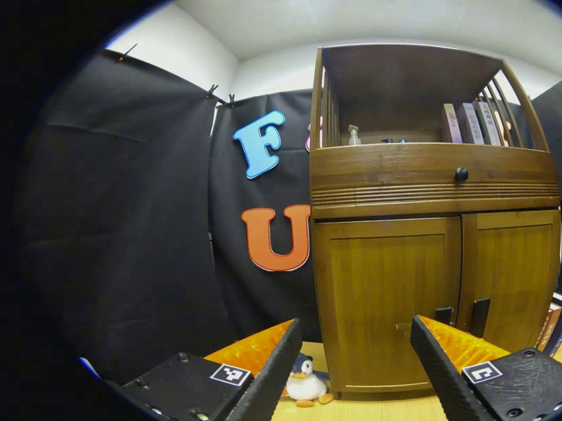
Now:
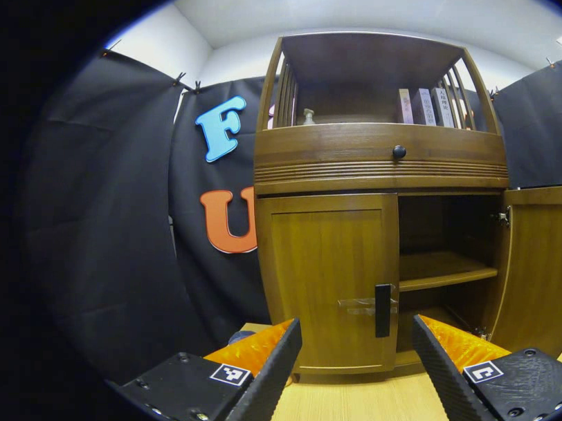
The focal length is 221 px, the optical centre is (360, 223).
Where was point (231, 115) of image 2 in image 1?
[270, 130]
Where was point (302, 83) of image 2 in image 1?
[343, 97]
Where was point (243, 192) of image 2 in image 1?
[287, 210]
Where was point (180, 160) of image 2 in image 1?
[219, 176]
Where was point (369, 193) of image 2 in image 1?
[432, 218]
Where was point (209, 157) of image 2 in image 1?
[249, 174]
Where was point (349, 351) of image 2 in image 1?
[400, 373]
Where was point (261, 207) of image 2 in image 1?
[319, 231]
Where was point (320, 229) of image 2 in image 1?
[383, 254]
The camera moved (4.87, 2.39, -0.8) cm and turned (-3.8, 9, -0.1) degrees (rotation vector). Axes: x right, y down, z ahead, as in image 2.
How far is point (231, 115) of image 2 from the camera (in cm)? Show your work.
Same point in image 1: (270, 130)
Lens distortion: too large to triangulate
Estimated depth ≈ 73.9 cm
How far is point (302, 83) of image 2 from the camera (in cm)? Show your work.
Same point in image 1: (343, 97)
Lens distortion: too large to triangulate
Estimated depth ≈ 63.6 cm
